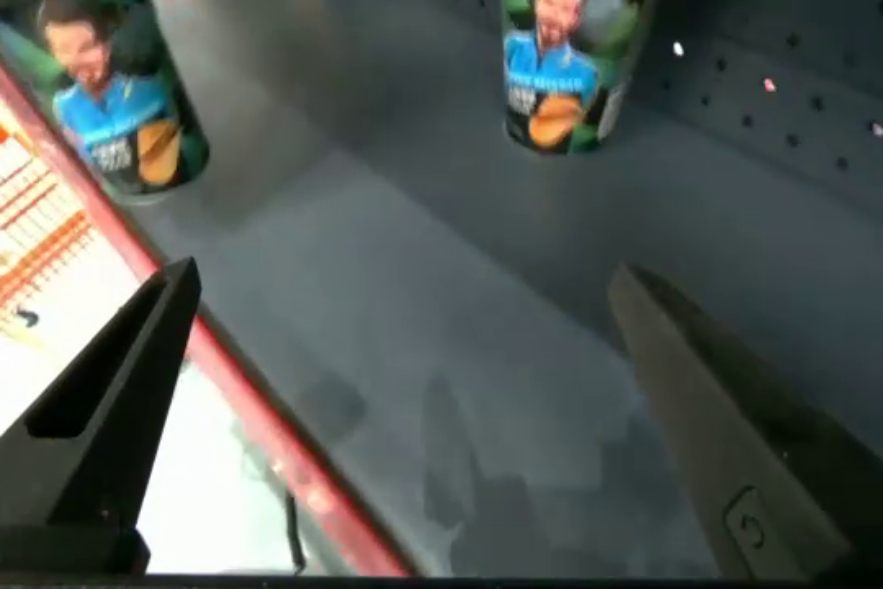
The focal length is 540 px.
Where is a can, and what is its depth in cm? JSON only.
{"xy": [574, 40], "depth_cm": 27.3}
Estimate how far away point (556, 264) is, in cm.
31.0
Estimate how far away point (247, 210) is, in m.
0.374
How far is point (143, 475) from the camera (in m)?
0.091
